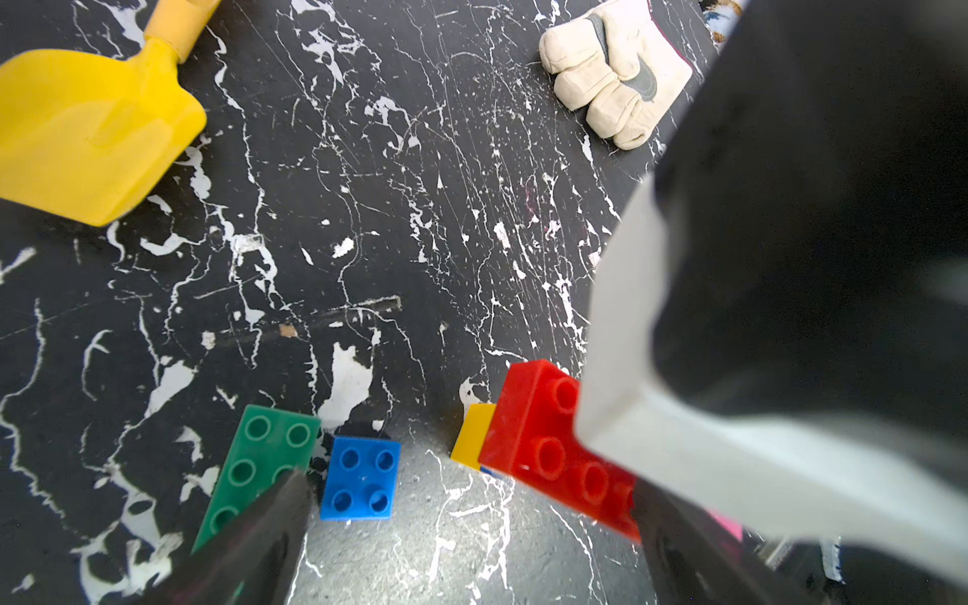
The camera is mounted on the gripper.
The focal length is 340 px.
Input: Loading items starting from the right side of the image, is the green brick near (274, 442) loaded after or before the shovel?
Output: before
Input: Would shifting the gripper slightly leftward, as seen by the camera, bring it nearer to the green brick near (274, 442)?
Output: yes
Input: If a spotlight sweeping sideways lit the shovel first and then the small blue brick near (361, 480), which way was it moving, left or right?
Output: right
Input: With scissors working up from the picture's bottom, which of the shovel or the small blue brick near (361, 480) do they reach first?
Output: the small blue brick
